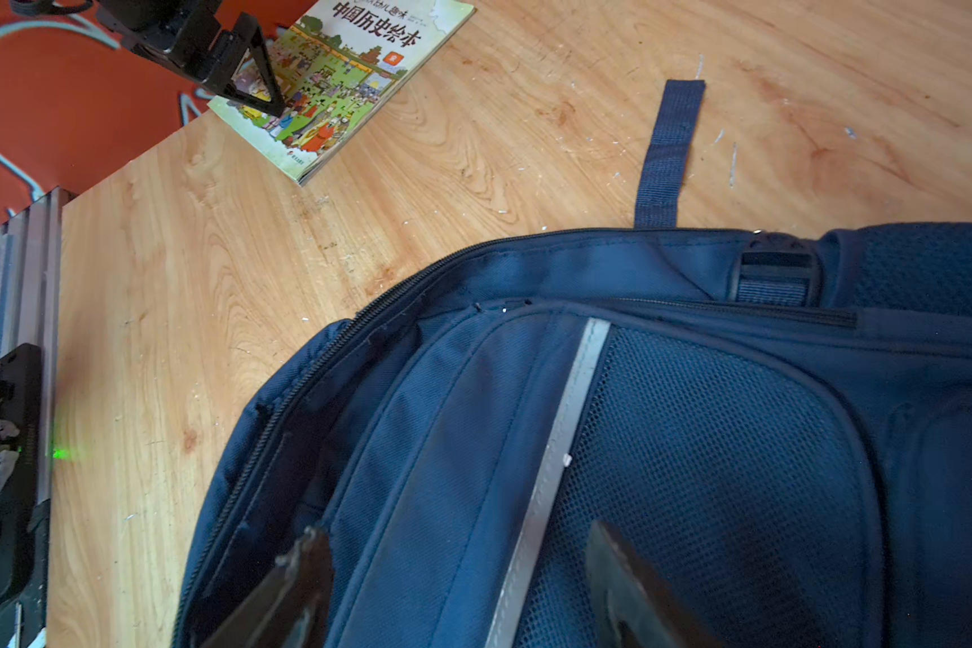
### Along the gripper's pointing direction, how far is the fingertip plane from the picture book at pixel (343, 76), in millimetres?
384

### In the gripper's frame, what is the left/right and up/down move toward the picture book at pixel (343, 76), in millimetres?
113 left / 126 up

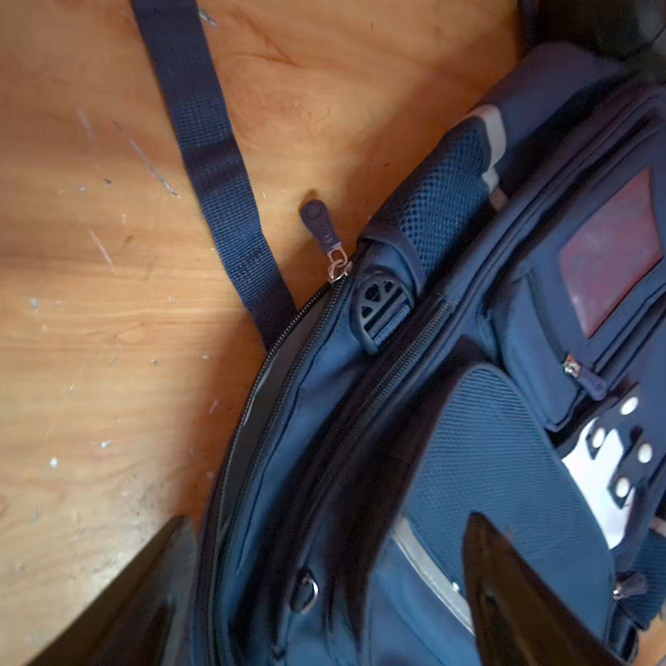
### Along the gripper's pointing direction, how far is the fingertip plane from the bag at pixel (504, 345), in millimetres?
113

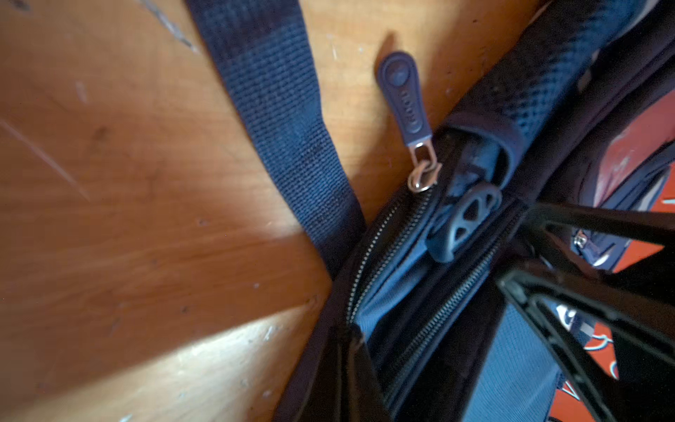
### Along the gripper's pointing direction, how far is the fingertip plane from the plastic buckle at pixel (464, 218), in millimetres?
17

